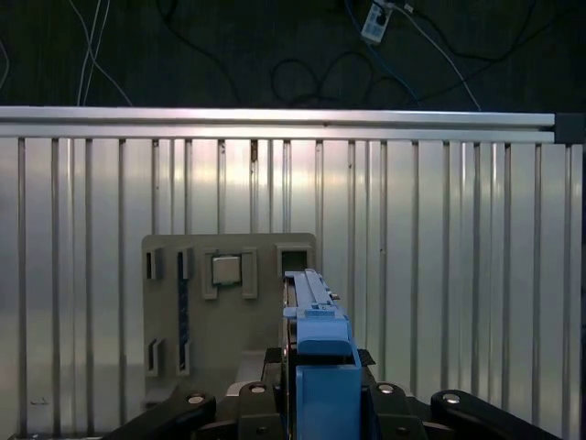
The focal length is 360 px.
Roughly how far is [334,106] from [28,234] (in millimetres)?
1069

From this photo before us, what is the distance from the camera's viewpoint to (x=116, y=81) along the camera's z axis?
4.144ft

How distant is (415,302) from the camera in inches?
17.79

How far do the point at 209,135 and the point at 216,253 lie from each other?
14.4 cm

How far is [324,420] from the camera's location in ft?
0.382

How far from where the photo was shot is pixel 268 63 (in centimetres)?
127.5

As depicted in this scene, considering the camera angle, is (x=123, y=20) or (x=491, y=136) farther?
(x=123, y=20)

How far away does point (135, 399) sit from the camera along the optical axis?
439 mm

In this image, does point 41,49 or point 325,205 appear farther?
point 41,49

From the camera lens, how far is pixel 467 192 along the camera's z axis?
454 millimetres

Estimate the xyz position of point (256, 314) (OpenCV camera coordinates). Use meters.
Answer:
(-0.042, 0.107, 0.436)

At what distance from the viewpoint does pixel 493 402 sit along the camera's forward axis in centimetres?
45.5

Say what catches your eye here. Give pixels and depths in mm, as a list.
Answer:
- disk (311, 302): 158 mm

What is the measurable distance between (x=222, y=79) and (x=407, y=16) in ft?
2.315

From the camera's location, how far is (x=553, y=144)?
457mm

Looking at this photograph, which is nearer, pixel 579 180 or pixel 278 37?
pixel 579 180

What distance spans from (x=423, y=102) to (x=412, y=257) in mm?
1034

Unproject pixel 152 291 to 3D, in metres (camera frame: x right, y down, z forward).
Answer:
(-0.166, 0.078, 0.432)
